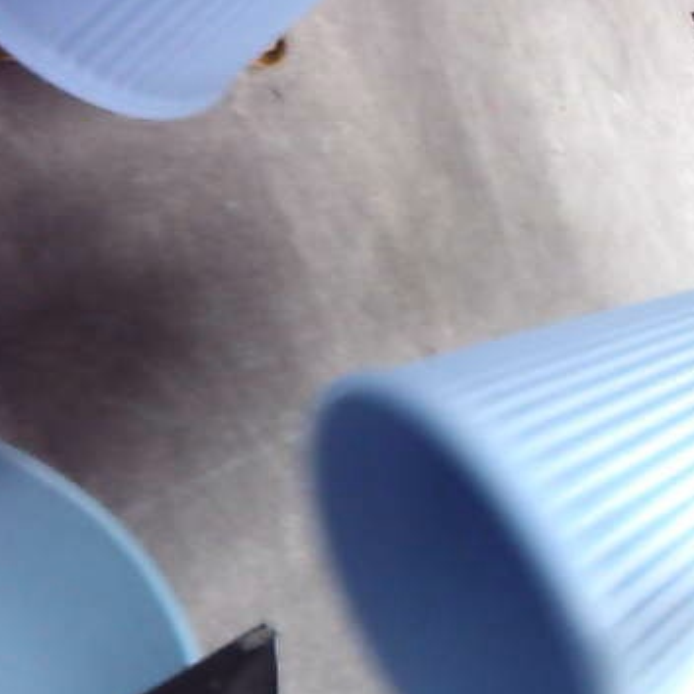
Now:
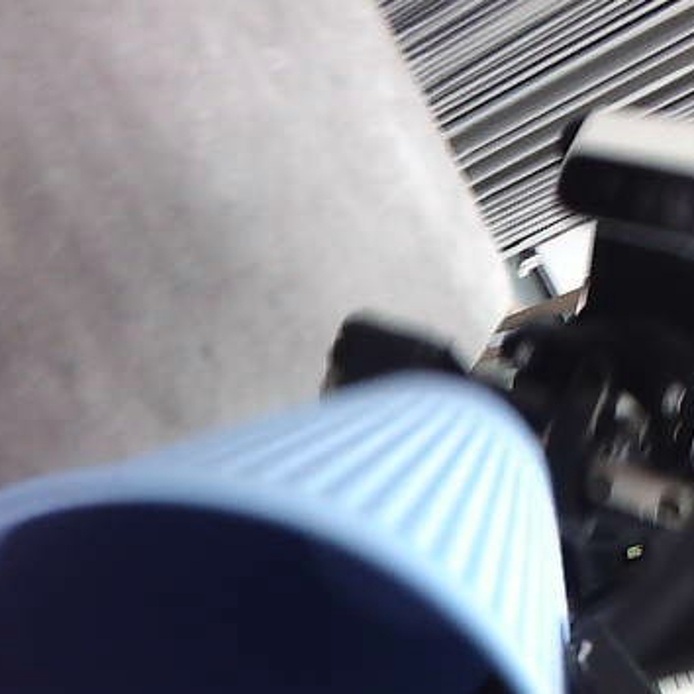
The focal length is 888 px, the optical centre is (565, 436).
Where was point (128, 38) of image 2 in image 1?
[510, 70]
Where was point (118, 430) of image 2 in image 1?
hidden
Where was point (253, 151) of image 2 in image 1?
[590, 183]
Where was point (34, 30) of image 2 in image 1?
[443, 54]
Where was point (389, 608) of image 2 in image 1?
out of view
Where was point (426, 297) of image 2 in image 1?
out of view
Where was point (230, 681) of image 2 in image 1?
hidden
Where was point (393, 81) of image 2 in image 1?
out of view
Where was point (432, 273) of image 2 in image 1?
out of view
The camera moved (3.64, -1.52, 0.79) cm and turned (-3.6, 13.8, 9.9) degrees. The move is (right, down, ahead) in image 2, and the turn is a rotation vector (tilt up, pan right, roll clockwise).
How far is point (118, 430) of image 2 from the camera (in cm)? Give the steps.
Match in image 1: hidden, so can't triangulate
Depth by eye ≈ 34.1 cm
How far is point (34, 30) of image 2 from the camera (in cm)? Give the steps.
Match in image 1: (443, 54)
Lens distortion: small
Without the rotation = (443, 54) rotated by (3.6, -13.8, -9.9) degrees = (128, 3)
Shift in x = 128 − 34 = 94 px
Pixels from centre = 128 − 565 = -437 px
Depth = (focal length × move right − pixels from centre × move ahead) ÷ shift = (888 × 3.64 − (-437) × 0.79) ÷ 94 = (3232.32 − (-345.23)) ÷ 94 = 3577.55 ÷ 94 = 38.1 cm
